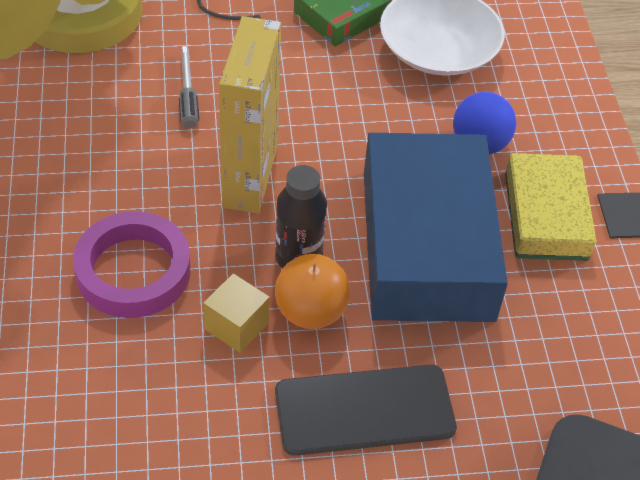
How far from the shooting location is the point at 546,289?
43.72 inches

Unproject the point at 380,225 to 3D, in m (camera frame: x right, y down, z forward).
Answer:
(0.055, -0.013, 1.070)

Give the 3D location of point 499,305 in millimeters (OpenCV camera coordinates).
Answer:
(163, 60, 1062)

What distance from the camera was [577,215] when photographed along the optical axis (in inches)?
44.46

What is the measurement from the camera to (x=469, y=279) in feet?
3.399

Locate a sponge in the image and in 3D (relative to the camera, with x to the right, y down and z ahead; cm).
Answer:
(549, 207), at (22.3, -3.2, 113.4)

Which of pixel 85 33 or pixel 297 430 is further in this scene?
pixel 85 33

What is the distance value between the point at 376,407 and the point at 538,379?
0.500 feet

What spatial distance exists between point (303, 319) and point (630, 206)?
1.220ft

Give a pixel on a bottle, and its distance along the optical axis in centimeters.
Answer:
(300, 216), 104.4 centimeters

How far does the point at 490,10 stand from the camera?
130.9cm

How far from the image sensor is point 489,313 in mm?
1072

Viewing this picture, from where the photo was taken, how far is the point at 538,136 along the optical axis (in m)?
1.236

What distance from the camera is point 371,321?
3.535ft

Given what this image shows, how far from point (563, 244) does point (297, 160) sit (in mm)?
282

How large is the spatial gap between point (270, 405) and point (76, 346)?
183mm

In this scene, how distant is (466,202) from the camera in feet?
3.583

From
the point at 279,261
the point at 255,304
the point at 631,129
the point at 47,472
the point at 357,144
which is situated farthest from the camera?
the point at 631,129

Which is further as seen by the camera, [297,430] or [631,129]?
[631,129]
